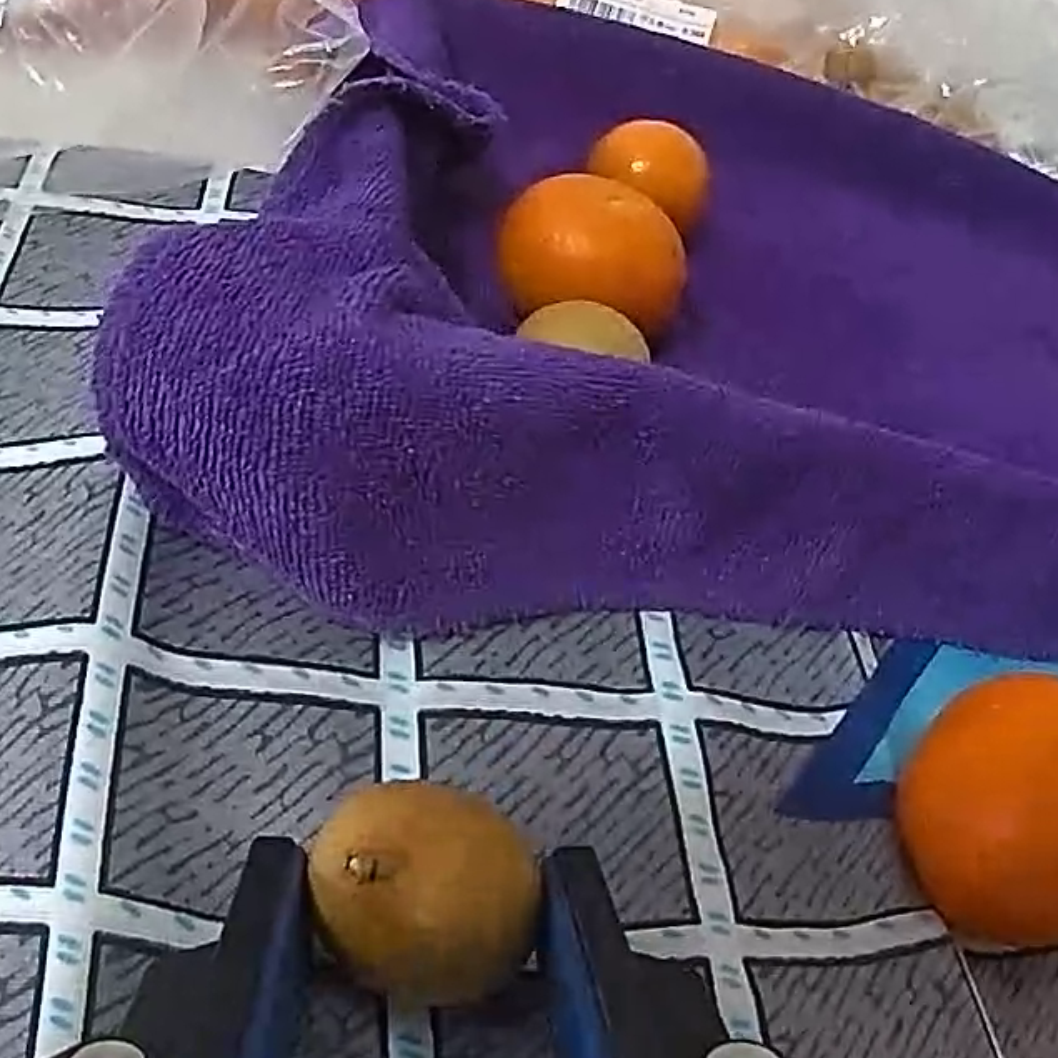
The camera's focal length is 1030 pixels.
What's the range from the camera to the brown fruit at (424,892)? 106 millimetres
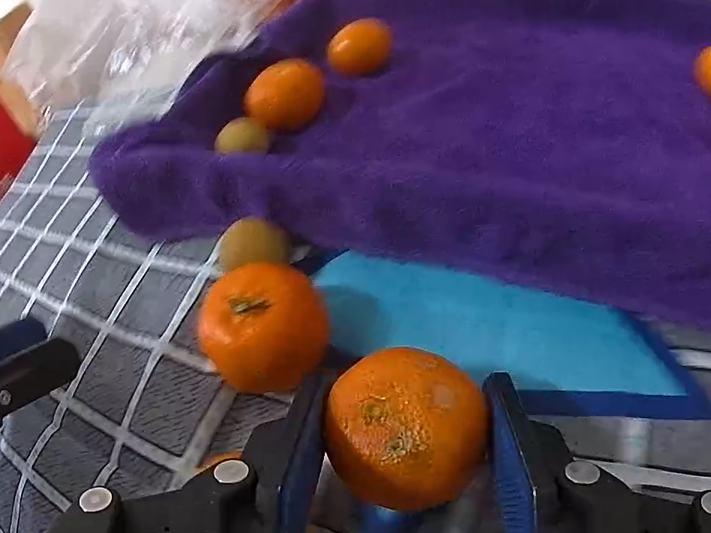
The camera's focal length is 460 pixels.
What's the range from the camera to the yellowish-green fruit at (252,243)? 159 millimetres
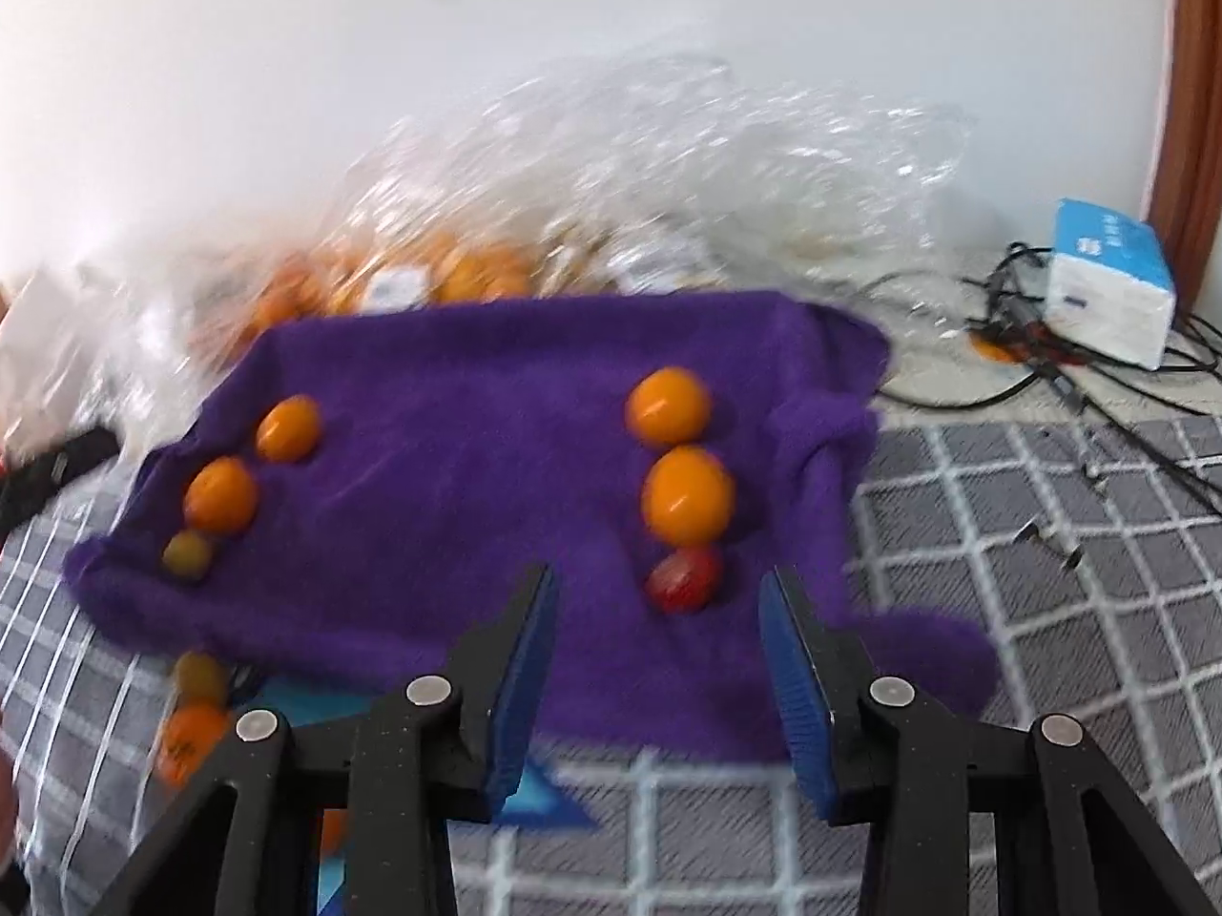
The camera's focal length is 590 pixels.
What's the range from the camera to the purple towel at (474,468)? 259 millimetres
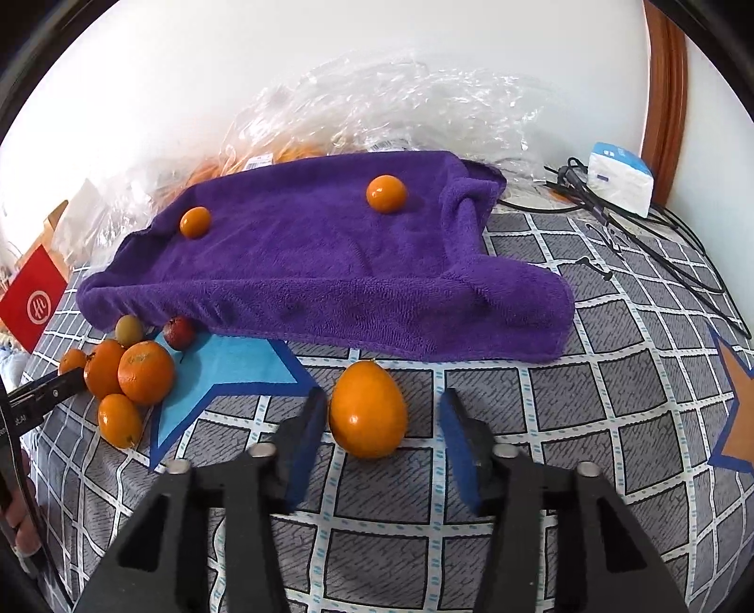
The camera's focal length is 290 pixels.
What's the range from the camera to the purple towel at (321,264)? 190 millimetres
